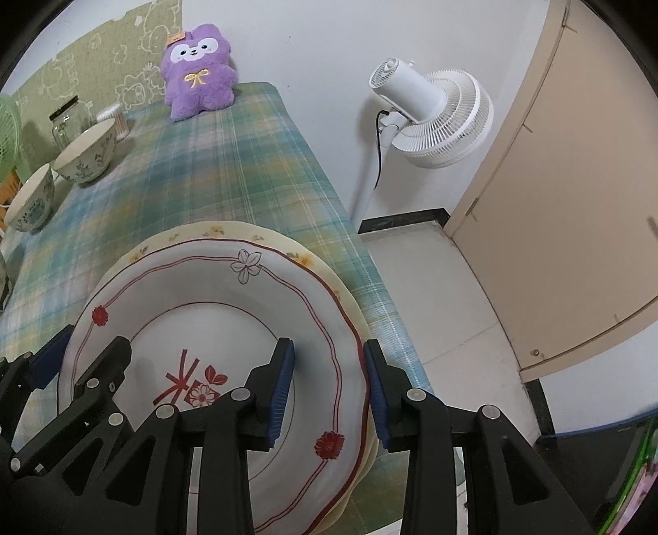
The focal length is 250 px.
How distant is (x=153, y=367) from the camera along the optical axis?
126 mm

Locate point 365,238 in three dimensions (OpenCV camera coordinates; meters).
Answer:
(0.175, -0.199, 1.149)

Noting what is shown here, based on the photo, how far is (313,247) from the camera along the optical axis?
0.21 m

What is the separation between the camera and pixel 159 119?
33.1cm

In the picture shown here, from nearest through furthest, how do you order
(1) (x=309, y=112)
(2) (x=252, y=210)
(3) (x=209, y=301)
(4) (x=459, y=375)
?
(3) (x=209, y=301)
(2) (x=252, y=210)
(1) (x=309, y=112)
(4) (x=459, y=375)

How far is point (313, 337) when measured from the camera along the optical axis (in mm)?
120

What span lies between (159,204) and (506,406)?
51.37 inches

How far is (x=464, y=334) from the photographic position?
37.92 inches

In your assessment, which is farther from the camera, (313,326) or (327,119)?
(327,119)

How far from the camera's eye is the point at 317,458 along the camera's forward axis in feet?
0.31

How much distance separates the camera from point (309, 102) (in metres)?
0.53

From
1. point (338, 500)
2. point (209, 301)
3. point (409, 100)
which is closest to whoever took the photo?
point (338, 500)

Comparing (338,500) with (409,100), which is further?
(409,100)

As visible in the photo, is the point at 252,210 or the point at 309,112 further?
the point at 309,112

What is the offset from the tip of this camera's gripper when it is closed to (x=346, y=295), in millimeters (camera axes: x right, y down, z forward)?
(9, -29, 0)

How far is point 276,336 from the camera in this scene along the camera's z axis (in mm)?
136

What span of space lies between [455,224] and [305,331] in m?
1.25

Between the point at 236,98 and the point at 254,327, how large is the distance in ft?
1.50

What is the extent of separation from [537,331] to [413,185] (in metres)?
0.83

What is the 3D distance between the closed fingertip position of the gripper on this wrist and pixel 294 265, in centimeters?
4.9

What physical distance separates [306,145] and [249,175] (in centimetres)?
9.5

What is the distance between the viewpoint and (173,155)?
26.7cm

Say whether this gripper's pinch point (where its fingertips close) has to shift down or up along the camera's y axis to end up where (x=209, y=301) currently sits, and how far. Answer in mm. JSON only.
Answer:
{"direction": "up", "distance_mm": 24}

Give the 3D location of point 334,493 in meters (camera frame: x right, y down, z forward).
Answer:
(0.003, 0.087, 0.078)

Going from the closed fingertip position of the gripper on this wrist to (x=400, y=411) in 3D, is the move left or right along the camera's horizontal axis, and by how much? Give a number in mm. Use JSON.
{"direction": "right", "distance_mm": 23}

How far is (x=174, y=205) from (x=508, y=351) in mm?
1300

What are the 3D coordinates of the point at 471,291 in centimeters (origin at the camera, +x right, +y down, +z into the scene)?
(68.7, 4.7, 106.7)
